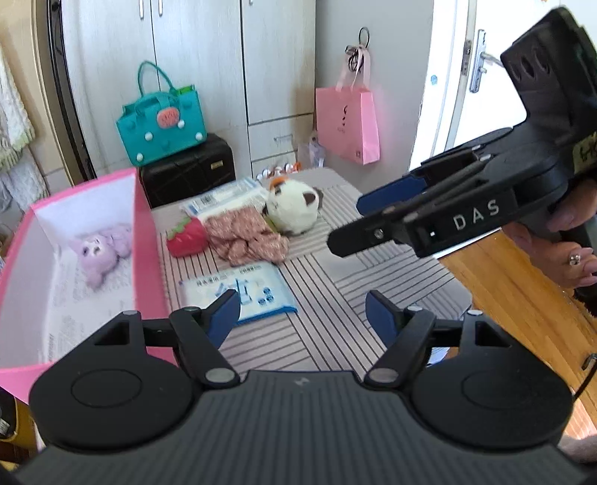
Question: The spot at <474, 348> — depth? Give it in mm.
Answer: The spot at <474, 348> sits about 61 millimetres away.

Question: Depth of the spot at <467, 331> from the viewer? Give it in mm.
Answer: It's 73 millimetres away.

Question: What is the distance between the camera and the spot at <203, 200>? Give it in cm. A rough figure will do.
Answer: Roughly 42 centimetres.

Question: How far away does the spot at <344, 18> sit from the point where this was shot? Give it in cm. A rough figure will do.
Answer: 83 centimetres.

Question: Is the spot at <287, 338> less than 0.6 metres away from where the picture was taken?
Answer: Yes

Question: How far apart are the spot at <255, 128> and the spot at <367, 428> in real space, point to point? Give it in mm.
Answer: The distance is about 1228 millimetres.

